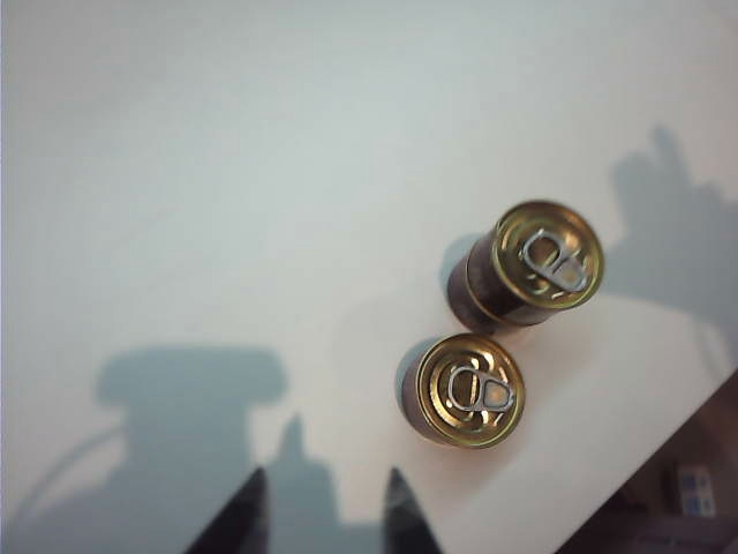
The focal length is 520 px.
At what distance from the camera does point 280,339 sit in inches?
10.99

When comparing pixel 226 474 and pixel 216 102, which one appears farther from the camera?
pixel 216 102

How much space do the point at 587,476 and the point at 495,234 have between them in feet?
0.478

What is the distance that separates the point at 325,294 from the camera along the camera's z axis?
0.955ft

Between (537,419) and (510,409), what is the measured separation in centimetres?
4.9

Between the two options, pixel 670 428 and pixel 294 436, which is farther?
pixel 670 428

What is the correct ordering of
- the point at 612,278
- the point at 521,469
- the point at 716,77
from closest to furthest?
the point at 521,469 → the point at 612,278 → the point at 716,77

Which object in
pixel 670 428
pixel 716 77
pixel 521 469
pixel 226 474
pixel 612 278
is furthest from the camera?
pixel 716 77

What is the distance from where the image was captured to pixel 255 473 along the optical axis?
257 mm

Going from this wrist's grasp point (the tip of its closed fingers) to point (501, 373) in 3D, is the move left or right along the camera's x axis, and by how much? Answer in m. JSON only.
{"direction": "right", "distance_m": 0.069}

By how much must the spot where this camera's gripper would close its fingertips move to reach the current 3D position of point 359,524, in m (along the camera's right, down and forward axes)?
(0.000, 0.083, 0.163)

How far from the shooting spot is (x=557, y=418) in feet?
0.957

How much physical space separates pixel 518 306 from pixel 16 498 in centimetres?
24.5

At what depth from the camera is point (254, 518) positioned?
0.082 metres

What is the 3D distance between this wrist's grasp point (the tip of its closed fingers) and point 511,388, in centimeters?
17.6

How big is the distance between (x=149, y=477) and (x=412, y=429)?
0.426 ft

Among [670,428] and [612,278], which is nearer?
[670,428]

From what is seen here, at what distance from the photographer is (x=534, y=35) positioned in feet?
1.251

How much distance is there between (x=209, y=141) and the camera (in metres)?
0.310

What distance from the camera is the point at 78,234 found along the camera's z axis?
0.279 meters

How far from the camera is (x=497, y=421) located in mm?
247

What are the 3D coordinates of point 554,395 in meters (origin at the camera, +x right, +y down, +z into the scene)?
(0.099, 0.066, 0.295)

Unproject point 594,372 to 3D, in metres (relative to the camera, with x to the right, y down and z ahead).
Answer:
(0.125, 0.054, 0.304)

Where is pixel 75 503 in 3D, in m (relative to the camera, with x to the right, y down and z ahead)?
(-0.139, 0.103, 0.241)

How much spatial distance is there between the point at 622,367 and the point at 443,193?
14.8 centimetres

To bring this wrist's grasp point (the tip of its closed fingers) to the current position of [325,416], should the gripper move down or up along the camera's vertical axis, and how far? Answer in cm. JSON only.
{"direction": "down", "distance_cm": 3.3}

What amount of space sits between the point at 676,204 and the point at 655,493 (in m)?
0.185
